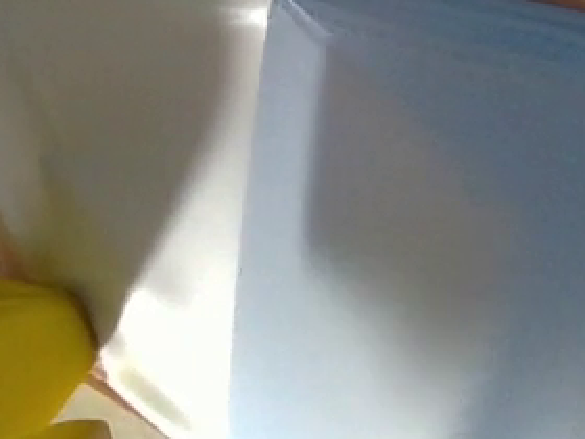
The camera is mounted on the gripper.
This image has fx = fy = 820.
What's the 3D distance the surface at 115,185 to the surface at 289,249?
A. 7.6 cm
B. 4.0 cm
B
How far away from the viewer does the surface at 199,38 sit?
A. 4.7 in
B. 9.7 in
A
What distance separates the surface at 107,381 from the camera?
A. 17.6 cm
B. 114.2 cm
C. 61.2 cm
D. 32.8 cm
A
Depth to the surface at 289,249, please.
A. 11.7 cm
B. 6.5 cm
A
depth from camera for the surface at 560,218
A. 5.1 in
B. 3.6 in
B
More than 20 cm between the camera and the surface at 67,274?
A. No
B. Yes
A
